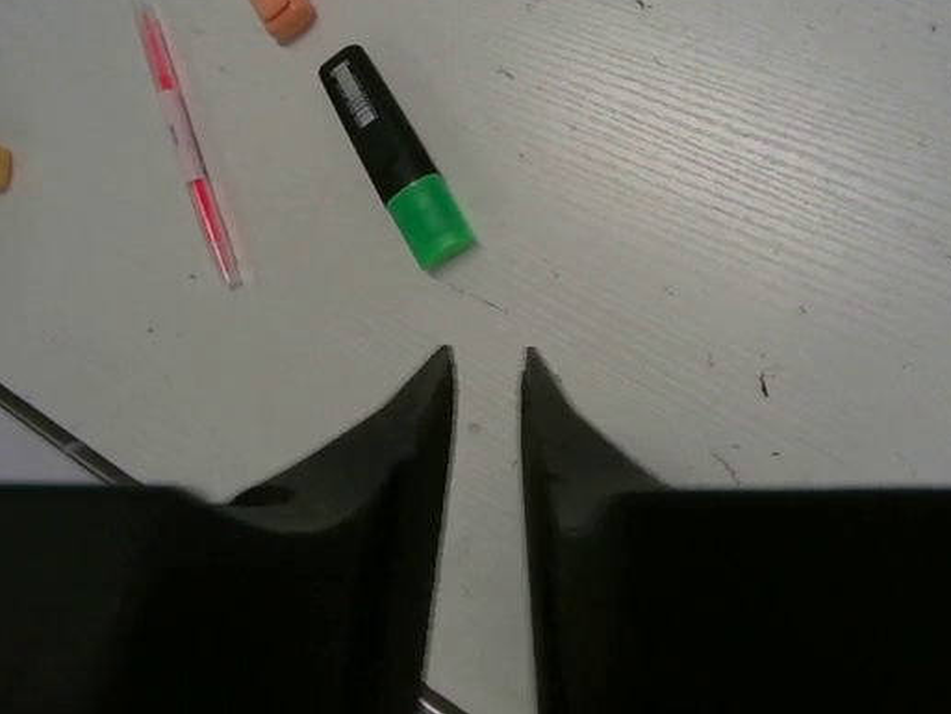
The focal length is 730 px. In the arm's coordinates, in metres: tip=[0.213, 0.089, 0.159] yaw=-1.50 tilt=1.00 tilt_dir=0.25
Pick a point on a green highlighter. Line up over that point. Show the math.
Green highlighter: pixel (397, 160)
Going straight down, the gripper lands at: (600, 355)
Error right in the image: about -0.083 m
Error up in the image: about 0.080 m
Image right, in the arm's axes = (cos(yaw), sin(yaw)) = (cos(-1.50), sin(-1.50)) = (0.071, -0.997)
Image up, in the arm's axes = (-sin(yaw), cos(yaw)) = (0.997, 0.071)
Move = error right * image right + error up * image up = -0.083 * (0.071, -0.997) + 0.080 * (0.997, 0.071) = (0.074, 0.088) m
New position = tip + move = (0.213, 0.089) + (0.074, 0.088) = (0.287, 0.177) m
Distance to move = sqrt(0.074^2 + 0.088^2) = 0.115 m
Lined up already (within 0.02 m)? 0.115 >= 0.02, so no
